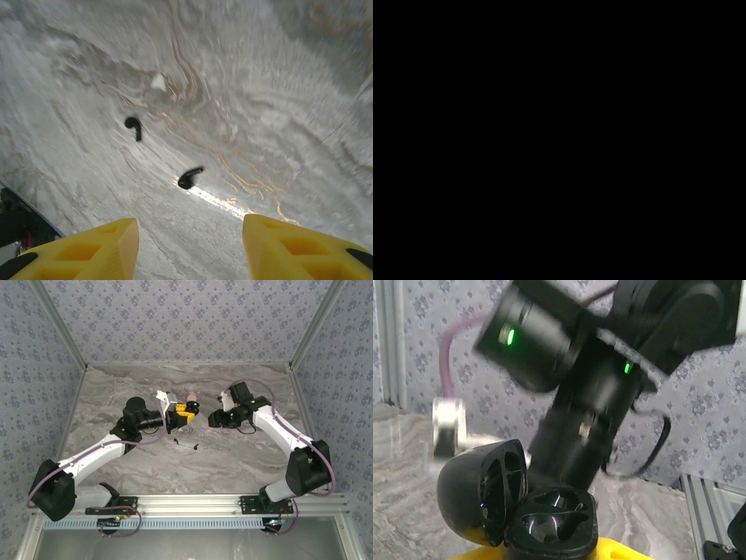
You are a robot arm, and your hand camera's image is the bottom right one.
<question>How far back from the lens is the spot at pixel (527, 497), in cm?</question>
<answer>8.6 cm</answer>
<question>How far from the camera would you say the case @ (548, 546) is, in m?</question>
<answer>0.062 m</answer>
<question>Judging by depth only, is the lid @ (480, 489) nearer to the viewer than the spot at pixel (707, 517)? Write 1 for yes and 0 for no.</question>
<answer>1</answer>
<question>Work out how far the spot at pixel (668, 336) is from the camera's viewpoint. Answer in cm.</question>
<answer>20.4 cm</answer>
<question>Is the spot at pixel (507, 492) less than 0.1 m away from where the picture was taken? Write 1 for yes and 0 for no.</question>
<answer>1</answer>
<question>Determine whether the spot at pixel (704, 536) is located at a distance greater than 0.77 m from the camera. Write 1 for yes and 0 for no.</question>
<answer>0</answer>
